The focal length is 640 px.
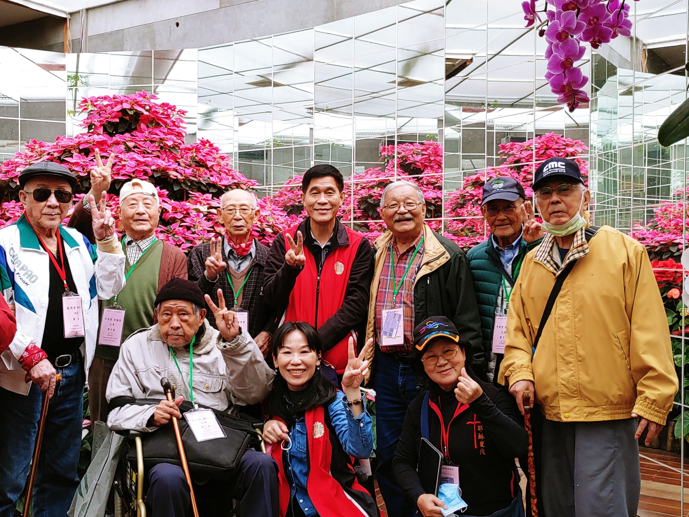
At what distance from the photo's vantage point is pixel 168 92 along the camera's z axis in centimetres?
800

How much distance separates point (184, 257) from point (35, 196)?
0.84m

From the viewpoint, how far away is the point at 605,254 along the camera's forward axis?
7.85 ft

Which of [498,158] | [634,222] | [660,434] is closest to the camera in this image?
[634,222]

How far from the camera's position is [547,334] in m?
2.44

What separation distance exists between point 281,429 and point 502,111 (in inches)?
177

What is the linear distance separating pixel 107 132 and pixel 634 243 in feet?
10.6

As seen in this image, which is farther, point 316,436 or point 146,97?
point 146,97

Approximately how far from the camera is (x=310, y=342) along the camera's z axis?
277 cm

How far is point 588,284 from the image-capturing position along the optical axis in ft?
7.80

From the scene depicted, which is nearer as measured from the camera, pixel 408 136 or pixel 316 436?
pixel 316 436

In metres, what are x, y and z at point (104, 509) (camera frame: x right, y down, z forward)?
(-0.98, 1.03, 2.55)

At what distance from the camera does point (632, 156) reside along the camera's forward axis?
3.51m

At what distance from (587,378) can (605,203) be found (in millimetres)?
2052

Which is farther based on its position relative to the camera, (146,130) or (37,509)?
(146,130)

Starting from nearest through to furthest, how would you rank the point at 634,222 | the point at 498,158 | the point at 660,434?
the point at 634,222
the point at 660,434
the point at 498,158

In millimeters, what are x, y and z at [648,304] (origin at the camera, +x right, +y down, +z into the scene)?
(1048, 161, 2329)

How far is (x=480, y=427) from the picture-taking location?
99.7 inches

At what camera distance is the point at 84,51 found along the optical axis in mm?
9573

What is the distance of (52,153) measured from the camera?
3887 mm

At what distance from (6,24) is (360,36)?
6.36 meters

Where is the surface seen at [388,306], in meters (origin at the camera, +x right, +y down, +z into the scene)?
(0.20, 0.22, 3.01)

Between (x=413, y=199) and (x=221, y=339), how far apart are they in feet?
3.59
